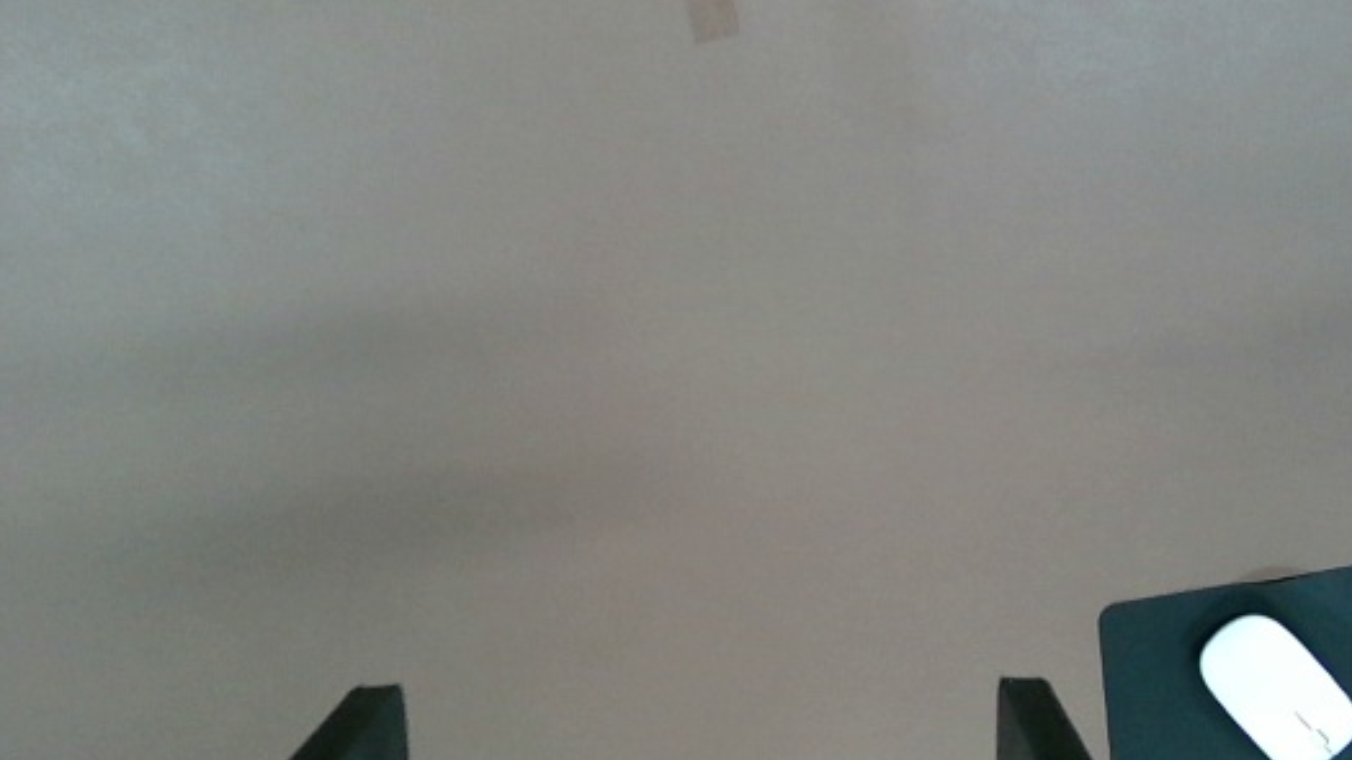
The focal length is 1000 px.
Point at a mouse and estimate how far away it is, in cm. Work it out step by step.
Location: (1278, 689)
Endpoints: (1240, 725), (1315, 658)
Size in pixels = √((1315 − 1240)² + (725 − 658)²) = 101 px
True size ≈ 5.7 cm
Depth = focal length × true size ÷ size in pixels = 1000 × 5.7 ÷ 101 = 56.4 cm
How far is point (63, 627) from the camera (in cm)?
54.2
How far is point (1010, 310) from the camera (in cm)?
53.6
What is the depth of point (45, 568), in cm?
53.5
